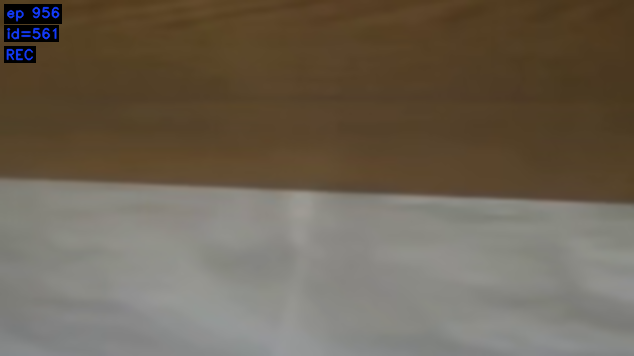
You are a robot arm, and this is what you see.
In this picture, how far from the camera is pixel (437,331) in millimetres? About 611 mm.
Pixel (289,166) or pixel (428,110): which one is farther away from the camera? Pixel (289,166).
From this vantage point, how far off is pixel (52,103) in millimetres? About 625 mm.
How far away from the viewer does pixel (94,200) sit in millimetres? About 781 mm.
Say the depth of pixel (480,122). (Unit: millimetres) About 515 mm.
